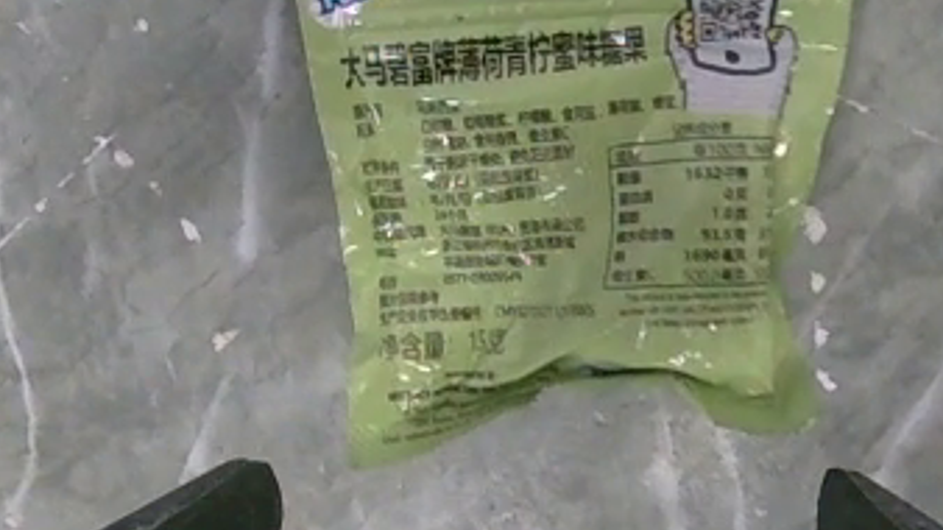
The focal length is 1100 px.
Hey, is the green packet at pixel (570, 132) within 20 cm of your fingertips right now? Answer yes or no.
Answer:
Yes.
